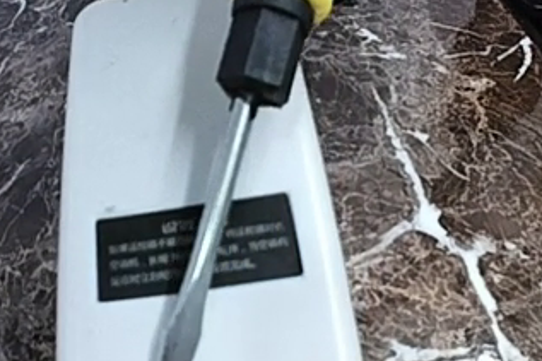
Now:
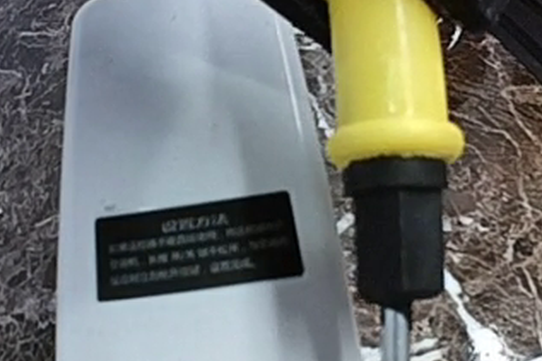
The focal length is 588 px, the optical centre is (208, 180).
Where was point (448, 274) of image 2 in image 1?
[486, 290]
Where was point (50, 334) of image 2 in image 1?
hidden
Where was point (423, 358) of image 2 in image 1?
out of view
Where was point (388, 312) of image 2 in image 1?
moved
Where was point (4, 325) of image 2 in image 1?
hidden
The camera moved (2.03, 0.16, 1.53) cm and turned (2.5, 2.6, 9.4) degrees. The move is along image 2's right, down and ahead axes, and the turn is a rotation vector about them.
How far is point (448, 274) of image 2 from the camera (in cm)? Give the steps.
Same point in image 1: (486, 290)
Lens distortion: too large to triangulate
Estimated depth: about 19.8 cm
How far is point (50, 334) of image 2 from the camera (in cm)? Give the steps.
Same point in image 1: hidden, so can't triangulate
Estimated depth: about 22.0 cm
